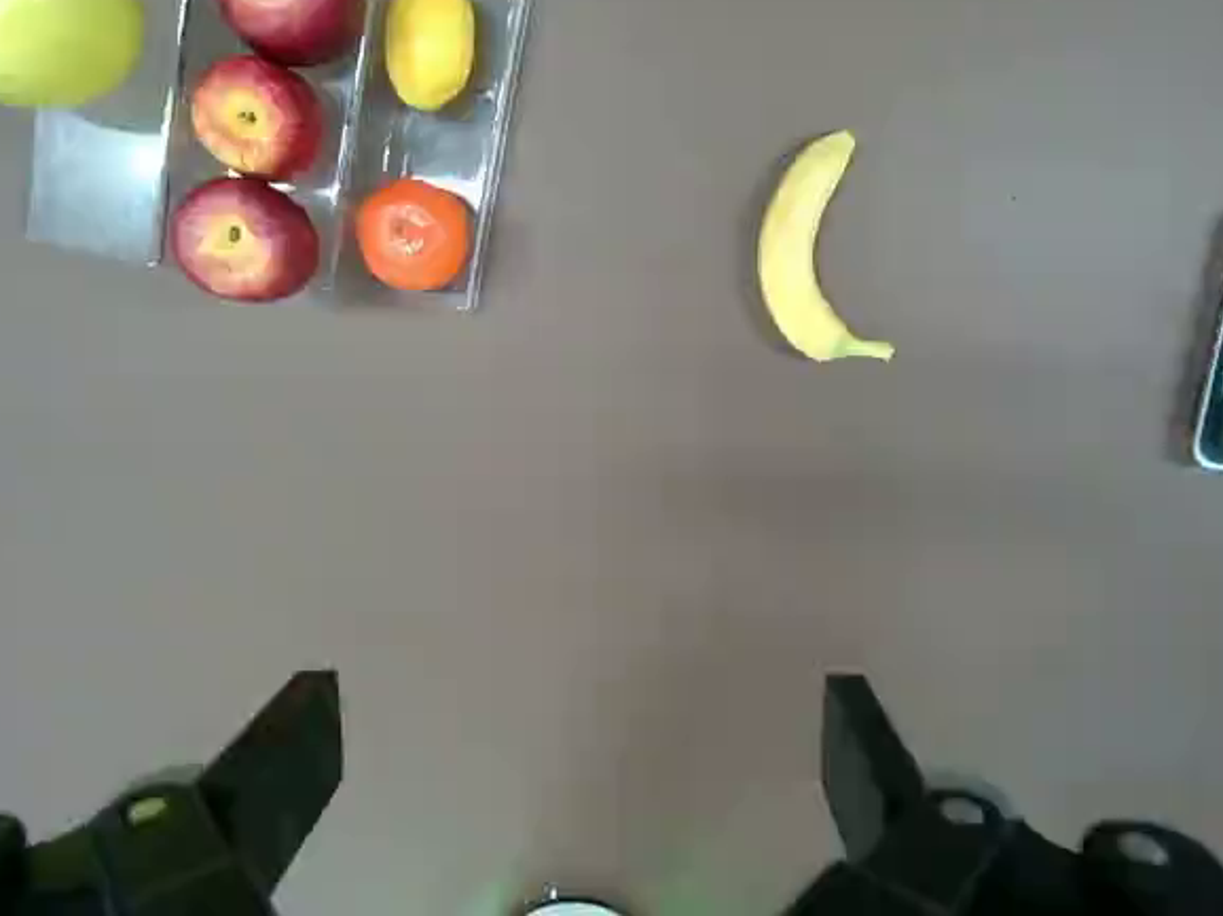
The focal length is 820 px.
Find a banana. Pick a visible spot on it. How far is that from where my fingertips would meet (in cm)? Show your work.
Where the fingertips would meet: at (586, 686), depth ≈ 15.6 cm
Banana: at (809, 250), depth ≈ 60.8 cm
Ahead = object depth − fingertip depth = 60.8 − 15.6 = 45.2 cm
Right of the fingertips ≈ 14.1 cm
Down from the fingertips ≈ -17.6 cm
Straight-line distance = √(ahead² + right² + down²) = √(45.2² + 14.1² + (-17.6)²) = 50.5 cm
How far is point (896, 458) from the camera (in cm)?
65.8
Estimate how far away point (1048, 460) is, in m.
0.660
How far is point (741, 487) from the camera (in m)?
0.661
